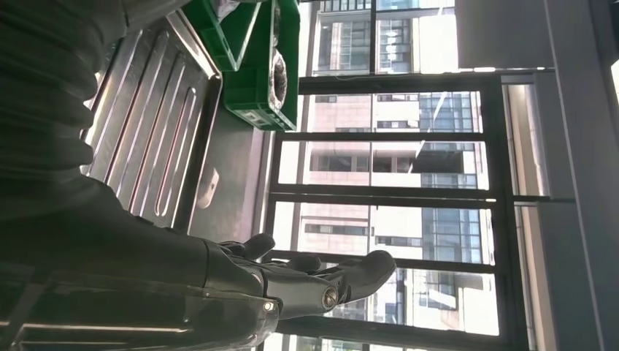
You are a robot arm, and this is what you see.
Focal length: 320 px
* **estimated depth of the spot at pixel column 366, row 247:** 304.1cm.
* **range the spot at pixel column 115, row 179 to the spot at pixel column 425, row 198:** 300.7cm.
* **distance from the spot at pixel column 366, row 247 to the spot at pixel column 258, row 87:** 258.5cm.
